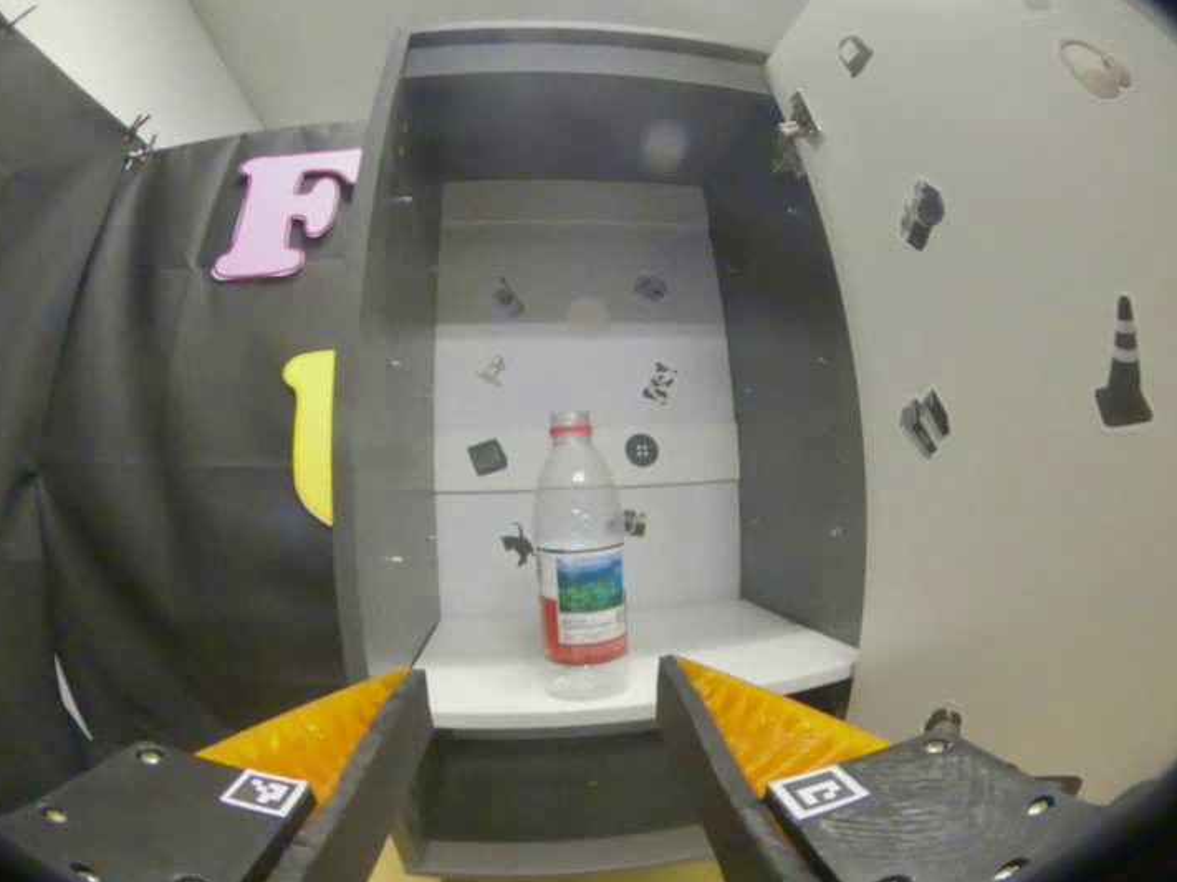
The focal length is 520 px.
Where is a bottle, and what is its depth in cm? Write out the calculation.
Location: (578, 515)
Edge pixels: (534, 557), (620, 553)
Span in the image = √((620 - 534)² + (557 - 553)²) = 86 px
Real span ≈ 6.0 cm
Depth = focal length × real span / span in the image = 520 × 6.0 / 86 = 36.3 cm
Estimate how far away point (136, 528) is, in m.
0.655
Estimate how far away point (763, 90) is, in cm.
41.8
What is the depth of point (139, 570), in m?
0.643
